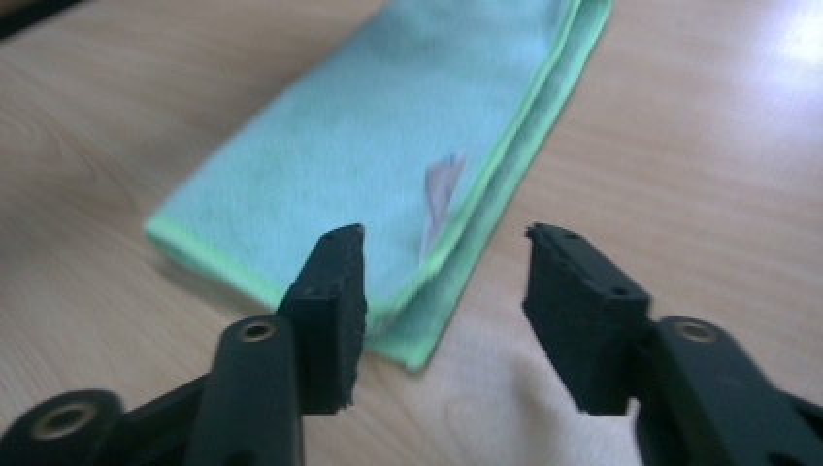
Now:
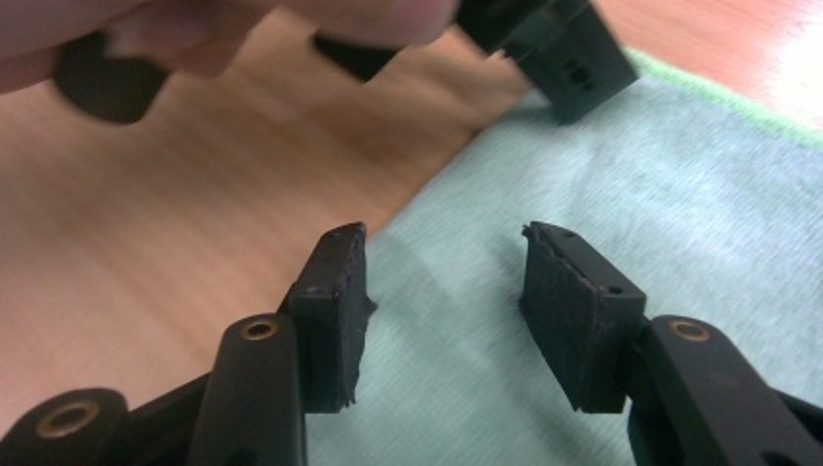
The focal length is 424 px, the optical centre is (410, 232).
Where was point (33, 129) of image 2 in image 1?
[206, 120]
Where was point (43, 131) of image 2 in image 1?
[212, 120]
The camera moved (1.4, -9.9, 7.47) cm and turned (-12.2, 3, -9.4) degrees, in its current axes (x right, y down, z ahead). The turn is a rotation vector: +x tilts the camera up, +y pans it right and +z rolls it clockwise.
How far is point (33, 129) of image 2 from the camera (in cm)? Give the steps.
Same point in image 1: (206, 120)
Lens distortion: small
With the camera's turn undone = (206, 120) rotated by (12.2, -3, 9.4) degrees = (189, -28)
Parallax in y = -28 - 129 = -157 px
Pixels from centre = -28 - 232 = -260 px
Depth = (focal length * move down - pixels from centre * move ahead) / parallax = (424 * (-9.9) - (-260) * 7.47) / (-157) = (-4197.6 - (-1942.2)) / (-157) = -2255.4 / (-157) = 14.4 cm
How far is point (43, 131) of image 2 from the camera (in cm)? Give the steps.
Same point in image 1: (212, 120)
Lens distortion: small
With the camera's turn undone = (212, 120) rotated by (12.2, -3, 9.4) degrees = (195, -27)
Parallax in y = -27 - 131 = -158 px
Pixels from centre = -27 - 232 = -259 px
Depth = (focal length * move down - pixels from centre * move ahead) / parallax = (424 * (-9.9) - (-259) * 7.47) / (-158) = (-4197.6 - (-1934.73)) / (-158) = -2262.87 / (-158) = 14.3 cm
